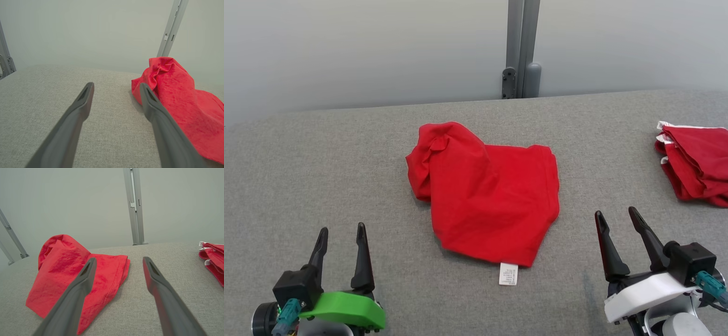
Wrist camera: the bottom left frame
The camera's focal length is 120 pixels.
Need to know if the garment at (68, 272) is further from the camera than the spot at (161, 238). No.
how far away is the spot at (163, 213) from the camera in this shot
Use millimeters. The spot at (163, 213) sits about 638 millimeters away.
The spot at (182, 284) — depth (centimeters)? Maybe 23.5 centimeters.
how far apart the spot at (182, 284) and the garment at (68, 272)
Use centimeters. Roughly 25.3 centimeters.
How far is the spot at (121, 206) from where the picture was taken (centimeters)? Maybe 66.6 centimeters.
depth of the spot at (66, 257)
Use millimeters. Somewhere near 277 millimeters.
